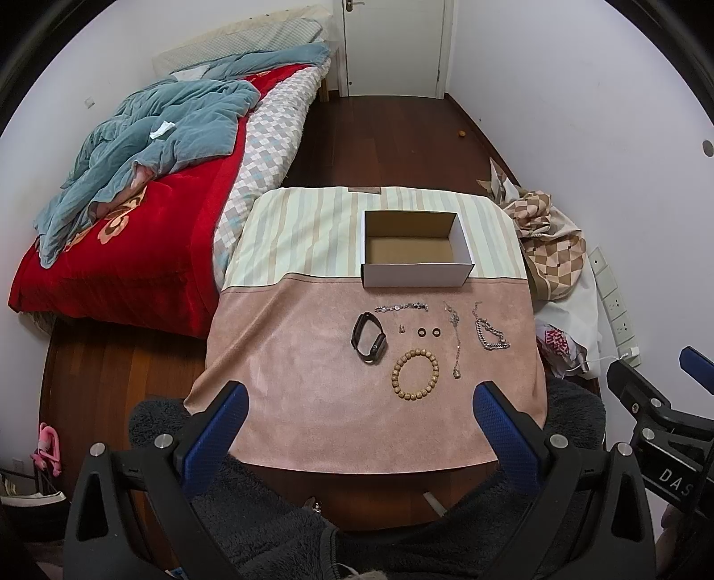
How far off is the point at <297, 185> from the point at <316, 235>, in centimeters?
The distance is about 91.7 centimeters.
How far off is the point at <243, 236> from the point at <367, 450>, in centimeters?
The distance is about 46.3 centimeters.
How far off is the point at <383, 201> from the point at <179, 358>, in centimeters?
The distance is about 88.7 centimeters.
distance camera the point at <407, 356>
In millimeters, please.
The depth is 401 millimeters.
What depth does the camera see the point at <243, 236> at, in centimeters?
Its depth is about 52.3 centimeters.
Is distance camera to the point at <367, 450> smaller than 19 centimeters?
no
